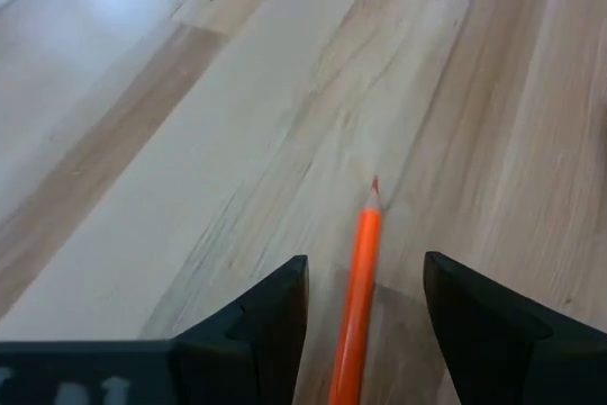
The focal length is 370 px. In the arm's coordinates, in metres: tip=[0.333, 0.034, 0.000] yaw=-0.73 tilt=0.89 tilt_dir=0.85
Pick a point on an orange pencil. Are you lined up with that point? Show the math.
Orange pencil: pixel (355, 316)
Spot straight below the gripper: (362, 279)
Gap right in the image ≈ -0.003 m
Gap up in the image ≈ -0.012 m
Image right, in the arm's axes = (cos(yaw), sin(yaw)) = (cos(-0.73), sin(-0.73)) = (0.745, -0.667)
Image up, in the arm's axes = (-sin(yaw), cos(yaw)) = (0.667, 0.745)
Move = gap right * image right + gap up * image up = -0.003 * (0.745, -0.667) + (-0.012) * (0.667, 0.745) = (-0.010, -0.007) m
Goal = tip + move = (0.333, 0.034) + (-0.010, -0.007) = (0.323, 0.027) m
Distance to move = sqrt((-0.010)^2 + (-0.007)^2) = 0.012 m
Lined up (within 0.02 m)? 0.012 < 0.02, so yes
